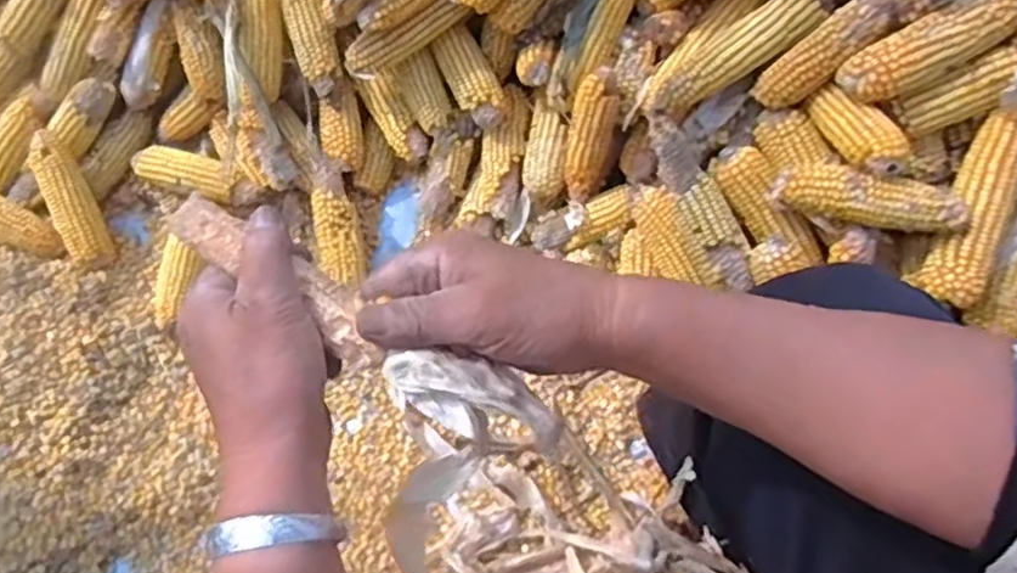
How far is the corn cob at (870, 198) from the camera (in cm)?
67.0
